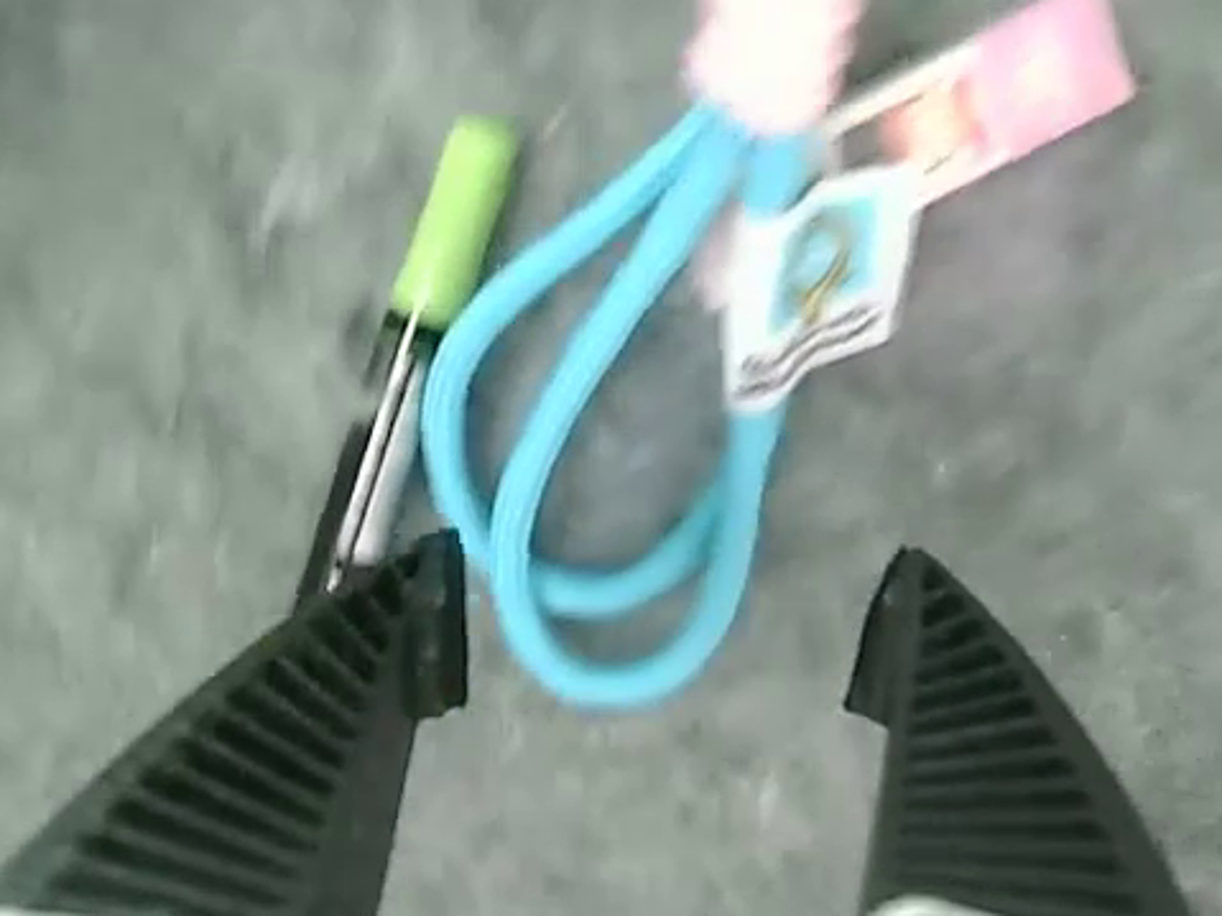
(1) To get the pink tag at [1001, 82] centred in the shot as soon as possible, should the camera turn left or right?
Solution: right
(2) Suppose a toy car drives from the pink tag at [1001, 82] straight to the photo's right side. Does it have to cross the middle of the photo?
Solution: no
